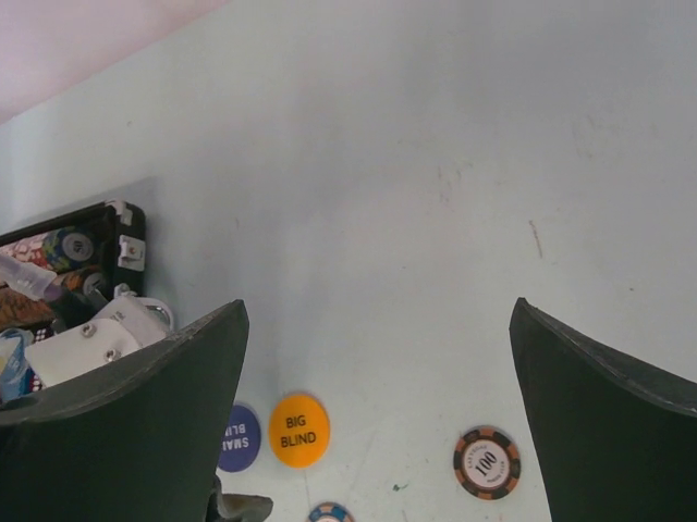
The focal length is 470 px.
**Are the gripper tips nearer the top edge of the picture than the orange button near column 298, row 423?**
Yes.

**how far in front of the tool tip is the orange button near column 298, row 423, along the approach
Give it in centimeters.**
Approx. 3.7 cm.

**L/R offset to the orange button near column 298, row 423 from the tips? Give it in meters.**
Left: 0.056 m.

